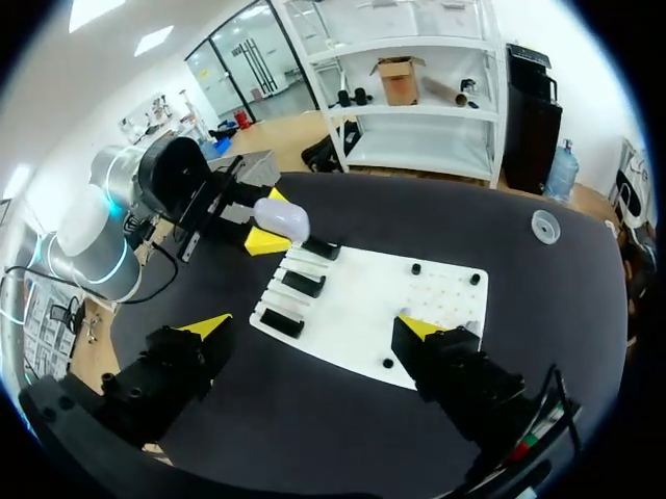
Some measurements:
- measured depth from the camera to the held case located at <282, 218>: 7.1 inches
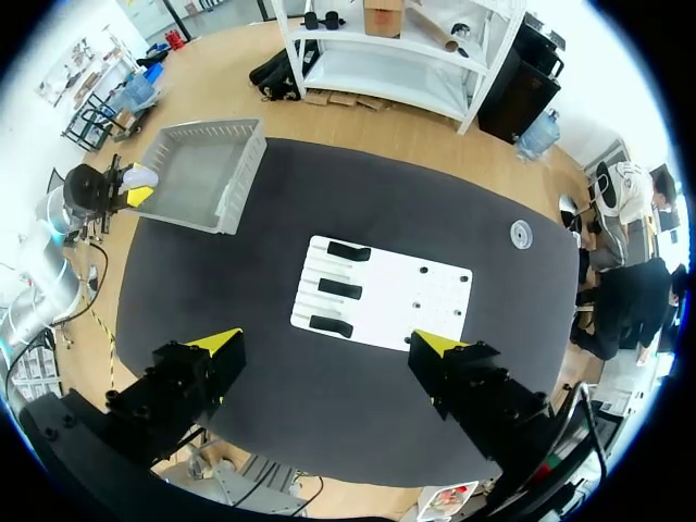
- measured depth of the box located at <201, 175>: 17.9 inches
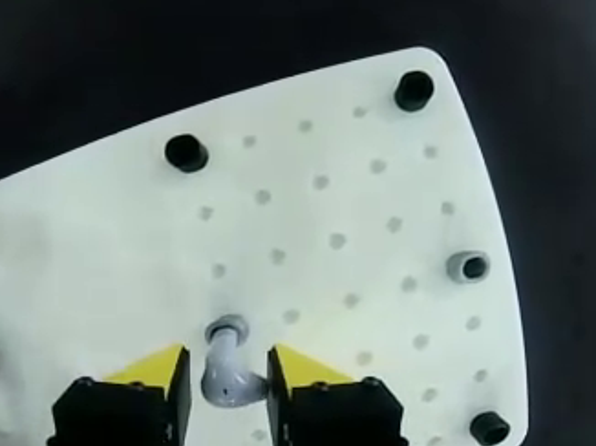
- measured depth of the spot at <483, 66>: 5.4 inches
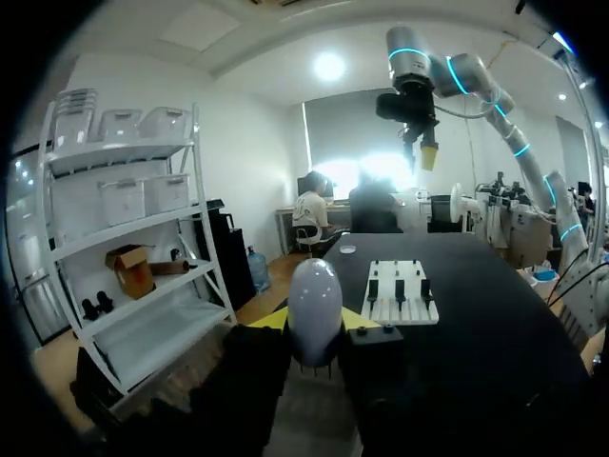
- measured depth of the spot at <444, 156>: 92.1 inches
